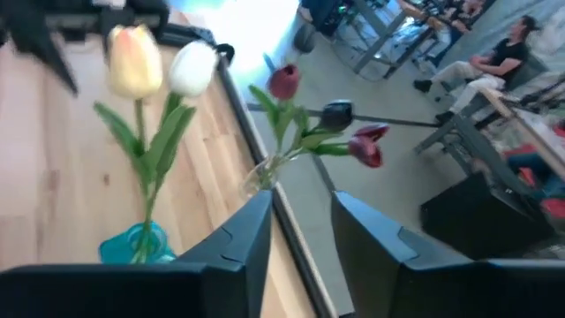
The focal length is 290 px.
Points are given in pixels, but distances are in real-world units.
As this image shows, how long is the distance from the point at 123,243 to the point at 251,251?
32.0 centimetres

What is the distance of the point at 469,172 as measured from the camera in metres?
2.612

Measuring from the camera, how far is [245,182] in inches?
21.82

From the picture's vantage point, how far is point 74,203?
408mm

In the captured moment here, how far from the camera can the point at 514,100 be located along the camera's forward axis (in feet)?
7.874

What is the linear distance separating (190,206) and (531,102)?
3034 mm

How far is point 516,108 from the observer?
228.6 centimetres

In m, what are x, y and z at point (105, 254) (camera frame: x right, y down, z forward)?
(-0.199, 0.111, 0.324)

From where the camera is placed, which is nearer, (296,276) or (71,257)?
(71,257)

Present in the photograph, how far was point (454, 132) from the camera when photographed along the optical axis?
2661 mm

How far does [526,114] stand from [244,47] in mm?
2377

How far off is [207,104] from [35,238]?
39.2 centimetres

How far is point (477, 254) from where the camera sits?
2.237 m

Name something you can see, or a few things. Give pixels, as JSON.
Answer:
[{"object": "clear vase", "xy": [263, 177]}]

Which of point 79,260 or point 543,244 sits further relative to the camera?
point 543,244

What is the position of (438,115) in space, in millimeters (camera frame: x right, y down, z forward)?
(2017, -531, 3656)

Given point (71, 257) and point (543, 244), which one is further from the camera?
point (543, 244)

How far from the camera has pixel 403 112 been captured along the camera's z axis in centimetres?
324.8
